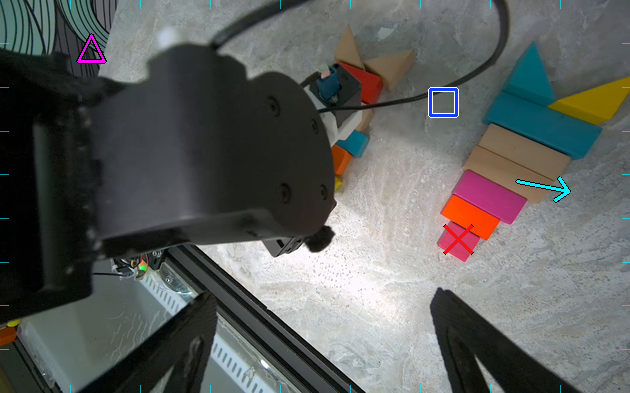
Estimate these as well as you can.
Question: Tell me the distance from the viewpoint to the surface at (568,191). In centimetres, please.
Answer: 22.5 centimetres

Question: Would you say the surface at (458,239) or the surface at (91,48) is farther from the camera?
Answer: The surface at (91,48)

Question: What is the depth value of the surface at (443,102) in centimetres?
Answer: 26.3 centimetres

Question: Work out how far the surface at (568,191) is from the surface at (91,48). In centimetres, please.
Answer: 79.2 centimetres

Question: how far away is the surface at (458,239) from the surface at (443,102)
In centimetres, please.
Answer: 15.0 centimetres

